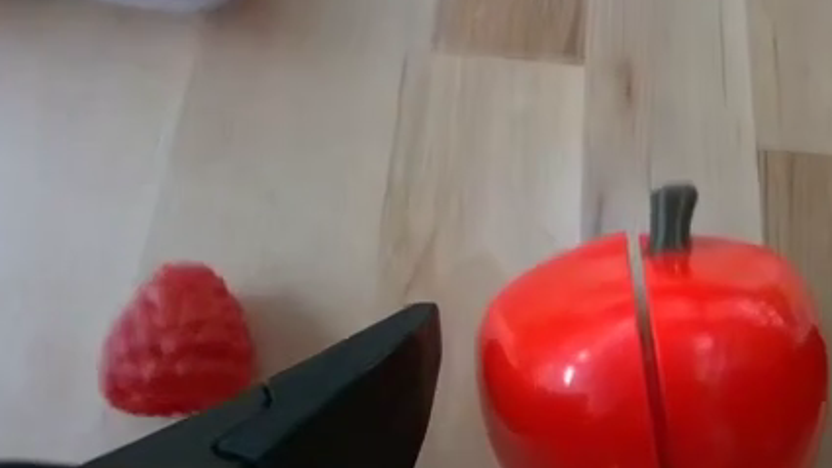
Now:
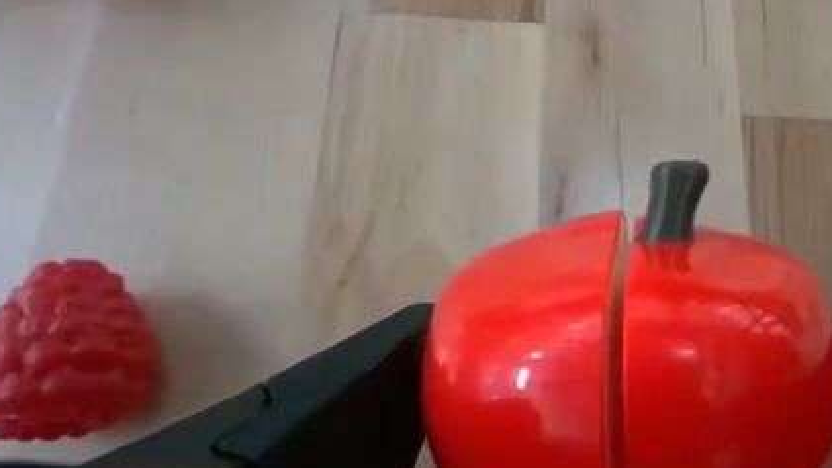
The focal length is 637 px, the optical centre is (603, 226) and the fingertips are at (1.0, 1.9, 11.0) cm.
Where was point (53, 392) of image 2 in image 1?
[185, 375]
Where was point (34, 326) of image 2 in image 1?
[168, 319]
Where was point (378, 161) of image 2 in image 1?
[440, 182]
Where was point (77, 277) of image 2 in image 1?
[193, 278]
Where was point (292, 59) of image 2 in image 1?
[364, 91]
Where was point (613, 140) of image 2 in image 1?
[645, 165]
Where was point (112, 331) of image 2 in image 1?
[226, 326]
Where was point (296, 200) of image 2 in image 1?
[369, 214]
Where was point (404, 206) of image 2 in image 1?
[462, 221]
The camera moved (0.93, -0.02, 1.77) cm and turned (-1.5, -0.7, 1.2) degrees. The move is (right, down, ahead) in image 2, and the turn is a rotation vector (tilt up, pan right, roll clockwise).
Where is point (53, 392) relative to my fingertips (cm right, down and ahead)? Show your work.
Match in image 1: (185, 375)
Lens distortion: small
Corrected for the turn = (185, 375) rotated by (1.5, 0.7, -1.2) degrees = (201, 365)
Disparity in x = 201 - 53 = 148 px
Pixels from centre = 201 - 603 = -402 px
Depth = (focal length * move right - pixels from centre * move ahead) / disparity = (637 * 0.93 - (-402) * 1.77) / 148 = (592.41 - (-711.54)) / 148 = 1303.95 / 148 = 8.8 cm
Right of the camera = (x - centre x) * depth / focal length = (53 - 603) * 8.8 / 637 = -7.6 cm
Down from the camera = (y - centre y) * depth / focal length = (392 - 226) * 8.8 / 637 = 2.3 cm
From the fingertips = (right, down, depth) - fingertips = (-7.6, 2.3, 8.8) - (1.0, 1.9, 11.0) = (-8.6, 0.4, -2.2) cm
Would closing now pinch that exact spot? no
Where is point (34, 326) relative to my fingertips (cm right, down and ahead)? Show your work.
Match in image 1: (168, 319)
Lens distortion: small
Corrected for the turn = (168, 319) rotated by (1.5, 0.7, -1.2) degrees = (183, 310)
Disparity in x = 183 - 34 = 149 px
Pixels from centre = 183 - 603 = -420 px
Depth = (focal length * move right - pixels from centre * move ahead) / disparity = (637 * 0.93 - (-420) * 1.77) / 149 = (592.41 - (-743.4)) / 149 = 1335.81 / 149 = 9.0 cm
Right of the camera ~ -8.2 cm
Down from the camera ~ 1.4 cm
From the fingertips = (right, down, depth) - fingertips = (-8.2, 1.4, 9.0) - (1.0, 1.9, 11.0) = (-9.2, -0.5, -2.0) cm
Would closing now pinch that exact spot? no
